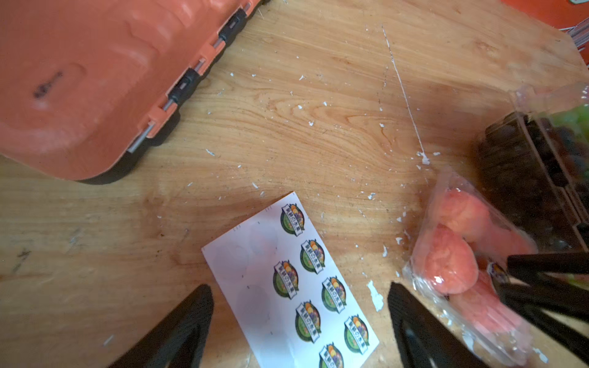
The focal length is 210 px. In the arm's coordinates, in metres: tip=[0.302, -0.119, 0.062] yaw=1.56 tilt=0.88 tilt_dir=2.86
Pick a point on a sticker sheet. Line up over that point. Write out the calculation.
Sticker sheet: pixel (301, 318)
Spot straight below the gripper: (275, 284)
Gap right in the image ≈ 0.018 m
Gap up in the image ≈ -0.020 m
Image right, in the arm's axes = (cos(yaw), sin(yaw)) = (cos(1.56), sin(1.56)) = (0.011, 1.000)
Image up, in the arm's axes = (-sin(yaw), cos(yaw)) = (-1.000, 0.011)
Move = gap right × image right + gap up × image up = 0.018 × (0.011, 1.000) + (-0.020) × (-1.000, 0.011) = (0.020, 0.018) m
New position = tip + move = (0.302, -0.119) + (0.020, 0.018) = (0.322, -0.101) m
Distance to move = √(0.020² + 0.018²) = 0.027 m
Already lined up (within 0.02 m)? 0.027 ≥ 0.02, so no
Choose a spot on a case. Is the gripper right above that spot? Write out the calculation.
Case: pixel (105, 64)
Spot straight below the gripper: (275, 284)
Gap right in the image ≈ -0.093 m
Gap up in the image ≈ 0.090 m
Image right, in the arm's axes = (cos(yaw), sin(yaw)) = (cos(1.56), sin(1.56)) = (0.011, 1.000)
Image up, in the arm's axes = (-sin(yaw), cos(yaw)) = (-1.000, 0.011)
Move = gap right × image right + gap up × image up = -0.093 × (0.011, 1.000) + 0.090 × (-1.000, 0.011) = (-0.091, -0.092) m
New position = tip + move = (0.302, -0.119) + (-0.091, -0.092) = (0.211, -0.211) m
Distance to move = √((-0.091)² + (-0.092)²) = 0.129 m
Lined up (within 0.02 m)? 0.129 ≥ 0.02, so no
